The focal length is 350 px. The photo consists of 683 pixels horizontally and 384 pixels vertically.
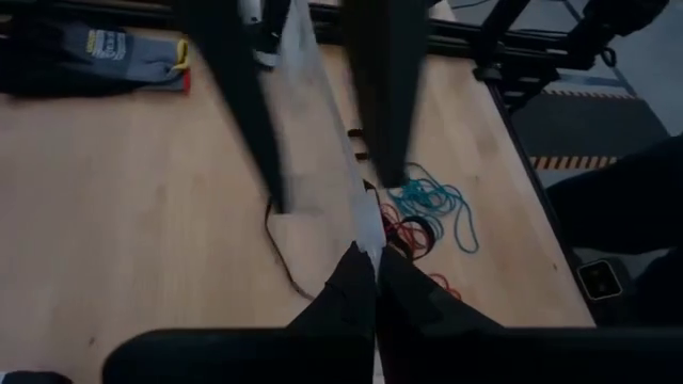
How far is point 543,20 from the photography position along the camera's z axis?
2.274 m

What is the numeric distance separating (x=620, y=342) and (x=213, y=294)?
355 millimetres

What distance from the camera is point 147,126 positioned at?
0.411 m

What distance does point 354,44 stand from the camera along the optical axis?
8.6 centimetres

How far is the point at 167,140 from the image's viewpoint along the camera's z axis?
409mm

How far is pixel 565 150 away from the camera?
5.428 ft

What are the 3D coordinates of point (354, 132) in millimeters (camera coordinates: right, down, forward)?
(15, -85, 472)

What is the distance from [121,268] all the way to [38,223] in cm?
9.2

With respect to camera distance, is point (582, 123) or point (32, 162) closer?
point (32, 162)

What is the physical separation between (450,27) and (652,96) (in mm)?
2283

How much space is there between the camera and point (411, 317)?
0.064 metres

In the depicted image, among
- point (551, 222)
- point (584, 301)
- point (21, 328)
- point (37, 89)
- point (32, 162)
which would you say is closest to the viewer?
point (21, 328)

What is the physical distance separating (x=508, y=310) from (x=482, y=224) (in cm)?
11.2

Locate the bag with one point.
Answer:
[321,160]

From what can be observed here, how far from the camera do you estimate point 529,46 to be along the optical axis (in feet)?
2.218

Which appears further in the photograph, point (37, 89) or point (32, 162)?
point (37, 89)

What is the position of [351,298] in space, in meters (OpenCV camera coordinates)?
(0.002, 0.020, 0.068)

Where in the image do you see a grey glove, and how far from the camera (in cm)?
(108,53), 42.3 cm

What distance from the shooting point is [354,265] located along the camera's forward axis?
0.085m
